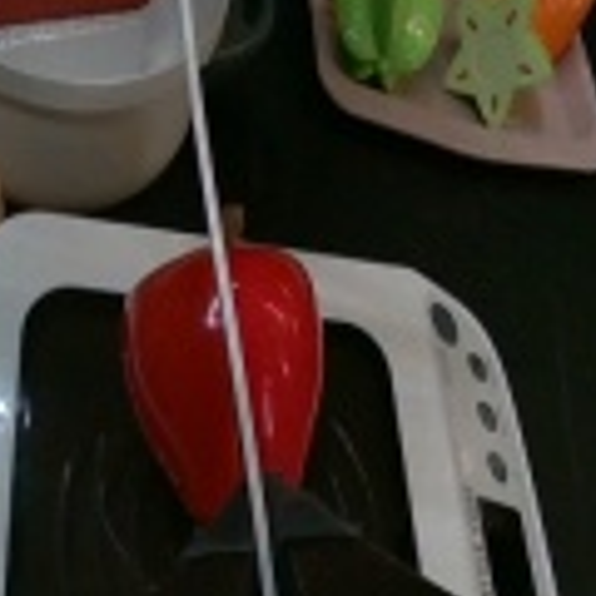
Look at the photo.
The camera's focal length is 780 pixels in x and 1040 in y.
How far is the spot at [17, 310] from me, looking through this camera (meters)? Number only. 0.198
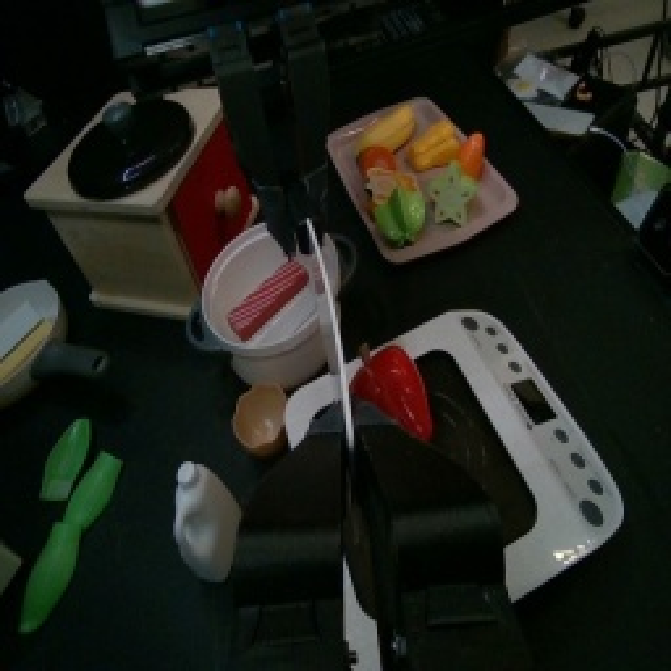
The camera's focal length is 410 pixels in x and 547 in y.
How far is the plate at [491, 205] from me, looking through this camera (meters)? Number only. 0.374
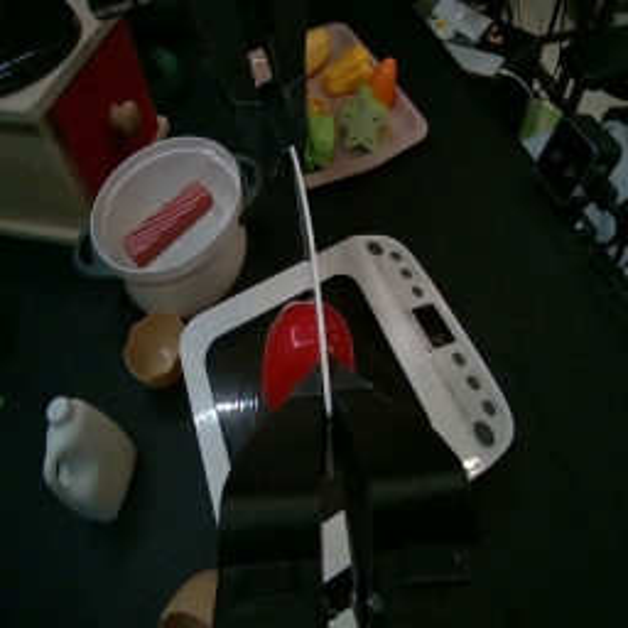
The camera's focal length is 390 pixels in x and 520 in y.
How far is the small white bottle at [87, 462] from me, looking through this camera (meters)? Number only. 0.195
